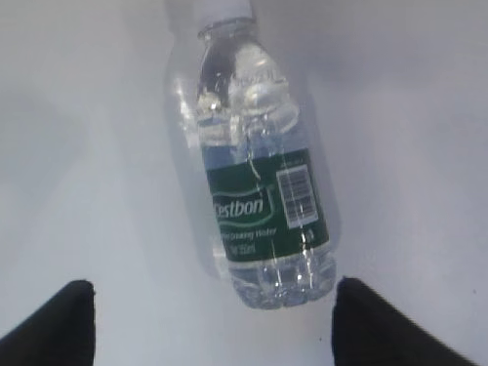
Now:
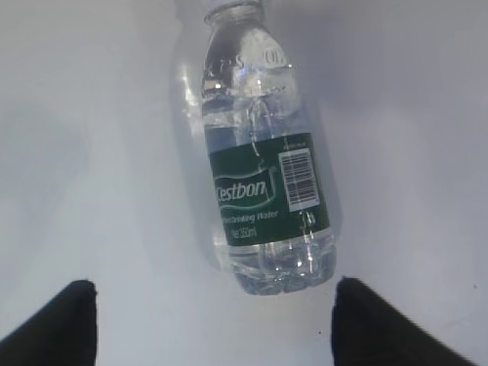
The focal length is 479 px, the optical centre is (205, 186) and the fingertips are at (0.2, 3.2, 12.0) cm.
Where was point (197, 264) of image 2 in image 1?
[197, 276]
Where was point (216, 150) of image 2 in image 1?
[213, 168]
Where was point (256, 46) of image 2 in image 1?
[251, 62]
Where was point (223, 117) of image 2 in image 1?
[220, 135]
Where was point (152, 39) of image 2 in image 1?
[146, 52]
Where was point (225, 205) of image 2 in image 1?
[224, 221]
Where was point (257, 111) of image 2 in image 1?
[253, 129]
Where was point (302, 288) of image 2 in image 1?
[302, 302]
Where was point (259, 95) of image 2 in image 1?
[255, 113]
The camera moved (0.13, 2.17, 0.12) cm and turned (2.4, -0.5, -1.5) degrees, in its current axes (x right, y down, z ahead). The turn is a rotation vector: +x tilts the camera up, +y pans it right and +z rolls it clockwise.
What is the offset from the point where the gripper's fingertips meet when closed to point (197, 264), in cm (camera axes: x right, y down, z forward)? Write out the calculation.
In image 1: (197, 276)
Lens distortion: small
With the camera's turn undone = (197, 276) rotated by (-2.4, 0.5, 1.5) degrees = (198, 297)
Parallax in y = 297 - 264 = 33 px
Pixels from centre = 297 - 186 = 111 px
Depth = (focal length * move down - pixels from centre * move ahead) / parallax = (479 * 2.17 - 111 * 0.12) / 33 = (1039.43 - 13.32) / 33 = 1026.11 / 33 = 31.1 cm
Right of the camera = (x - centre x) * depth / focal length = (197 - 205) * 31.1 / 479 = -0.5 cm
Down from the camera = (y - centre y) * depth / focal length = (264 - 186) * 31.1 / 479 = 5.1 cm
From the fingertips = (right, down, depth) - fingertips = (-0.5, 5.1, 31.1) - (0.2, 3.2, 12.0) = (-0.7, 1.9, 19.1) cm
Between the fingers? no
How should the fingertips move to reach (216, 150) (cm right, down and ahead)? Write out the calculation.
In image 1: (213, 168)
Lens distortion: small
With the camera's turn undone = (213, 168) rotated by (-2.4, 0.5, 1.5) degrees = (217, 188)
Parallax in y = 188 - 150 = 38 px
Pixels from centre = 188 - 186 = 2 px
Depth = (focal length * move down - pixels from centre * move ahead) / parallax = (479 * 2.17 - 2 * 0.12) / 38 = (1039.43 - 0.24) / 38 = 1039.19 / 38 = 27.3 cm
Right of the camera = (x - centre x) * depth / focal length = (216 - 205) * 27.3 / 479 = 0.6 cm
Down from the camera = (y - centre y) * depth / focal length = (150 - 186) * 27.3 / 479 = -2.1 cm
From the fingertips = (right, down, depth) - fingertips = (0.6, -2.1, 27.3) - (0.2, 3.2, 12.0) = (0.4, -5.3, 15.3) cm
Between the fingers? no
